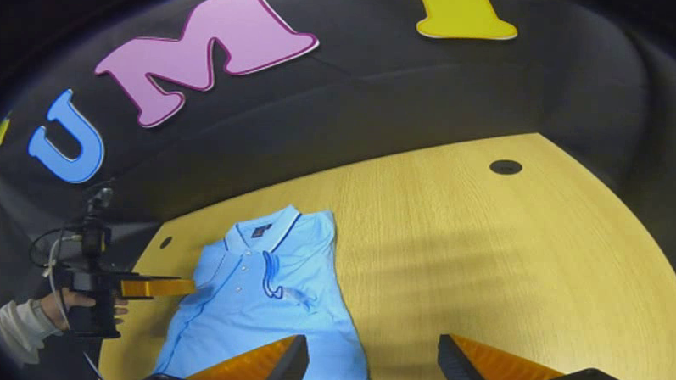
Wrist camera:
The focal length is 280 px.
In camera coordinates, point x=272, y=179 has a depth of 64.6 centimetres.
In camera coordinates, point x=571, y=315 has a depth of 17.6 centimetres.
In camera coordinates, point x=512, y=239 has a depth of 29.3 centimetres.
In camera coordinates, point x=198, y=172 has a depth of 60.6 centimetres.
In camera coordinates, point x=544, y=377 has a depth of 5.7 centimetres.
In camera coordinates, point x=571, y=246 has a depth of 24.2 centimetres.
